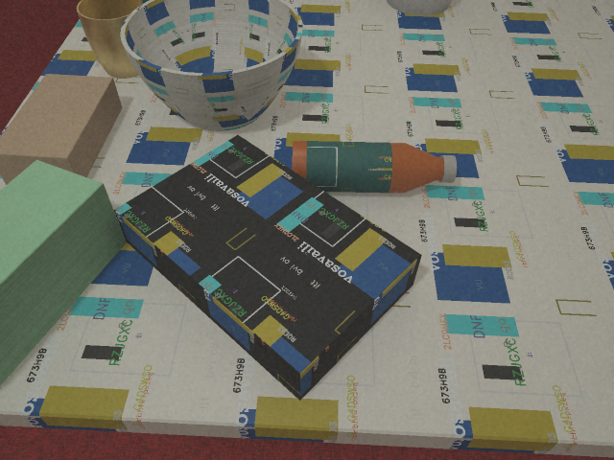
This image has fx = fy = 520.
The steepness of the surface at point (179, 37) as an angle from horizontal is 66 degrees.
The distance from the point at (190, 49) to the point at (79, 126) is 0.199 m.
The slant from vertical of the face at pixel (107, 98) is 1 degree.
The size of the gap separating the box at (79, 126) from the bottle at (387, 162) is 0.233 m.
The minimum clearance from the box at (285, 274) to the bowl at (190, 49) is 0.037 m.
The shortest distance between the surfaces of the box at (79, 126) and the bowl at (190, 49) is 0.041 m.
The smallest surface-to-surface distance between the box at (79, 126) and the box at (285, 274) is 0.100 m.
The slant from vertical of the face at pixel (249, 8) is 14 degrees.
